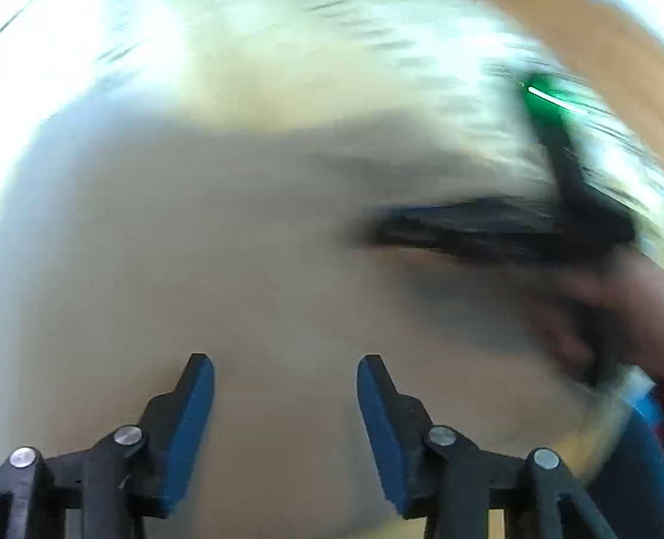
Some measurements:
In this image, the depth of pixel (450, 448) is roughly 7 cm.
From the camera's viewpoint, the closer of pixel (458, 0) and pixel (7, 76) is pixel (7, 76).
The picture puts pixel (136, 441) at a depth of 7 cm.
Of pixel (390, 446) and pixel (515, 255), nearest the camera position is pixel (390, 446).
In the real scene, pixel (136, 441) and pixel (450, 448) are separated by 7 cm, point to point.
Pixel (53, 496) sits 5 cm from the camera.
